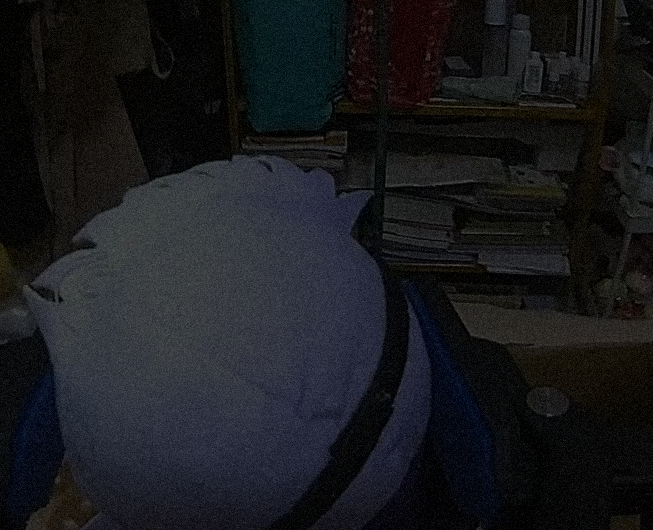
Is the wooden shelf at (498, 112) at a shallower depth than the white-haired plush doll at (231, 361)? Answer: no
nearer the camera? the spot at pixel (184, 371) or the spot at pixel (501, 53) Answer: the spot at pixel (184, 371)
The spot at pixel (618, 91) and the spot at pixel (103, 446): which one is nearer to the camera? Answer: the spot at pixel (103, 446)
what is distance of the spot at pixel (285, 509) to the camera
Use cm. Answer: about 8.0 cm
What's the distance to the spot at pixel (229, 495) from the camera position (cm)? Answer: about 7.8 cm
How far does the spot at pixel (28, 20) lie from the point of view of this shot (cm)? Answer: about 78.1 cm
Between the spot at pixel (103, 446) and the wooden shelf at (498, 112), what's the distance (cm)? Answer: about 101.0 cm
